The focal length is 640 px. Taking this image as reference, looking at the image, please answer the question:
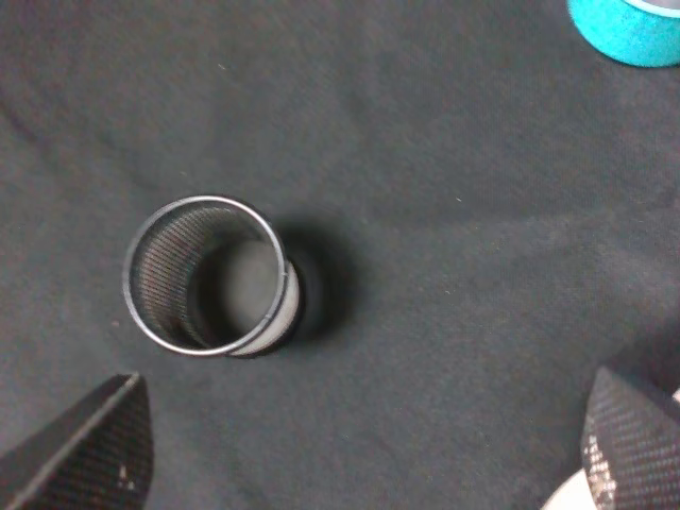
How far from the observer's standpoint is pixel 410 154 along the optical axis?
1.473 feet

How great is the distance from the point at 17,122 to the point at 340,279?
265 mm

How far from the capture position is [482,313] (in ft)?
1.39

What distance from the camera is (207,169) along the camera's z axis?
18.07 inches

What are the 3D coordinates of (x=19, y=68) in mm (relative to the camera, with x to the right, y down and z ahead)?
(-237, -136, 485)

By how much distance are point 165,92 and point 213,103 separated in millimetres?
37

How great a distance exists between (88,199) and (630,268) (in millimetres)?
372

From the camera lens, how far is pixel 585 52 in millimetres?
454

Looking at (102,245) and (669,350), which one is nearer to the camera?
(669,350)

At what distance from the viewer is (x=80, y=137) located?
47.1 cm

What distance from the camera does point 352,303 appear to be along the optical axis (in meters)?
0.43

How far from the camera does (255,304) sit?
1.412 feet

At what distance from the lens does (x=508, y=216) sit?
1.429 feet

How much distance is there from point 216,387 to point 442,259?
17.2 centimetres

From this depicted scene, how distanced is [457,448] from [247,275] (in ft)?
0.58

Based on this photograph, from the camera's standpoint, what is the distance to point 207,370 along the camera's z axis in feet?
1.41

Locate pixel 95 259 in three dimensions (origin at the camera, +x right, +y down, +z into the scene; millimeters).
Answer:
(-170, 6, 453)

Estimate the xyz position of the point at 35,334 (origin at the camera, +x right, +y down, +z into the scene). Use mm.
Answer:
(-207, 56, 446)

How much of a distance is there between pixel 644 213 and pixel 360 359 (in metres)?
0.21

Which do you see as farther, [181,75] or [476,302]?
[181,75]
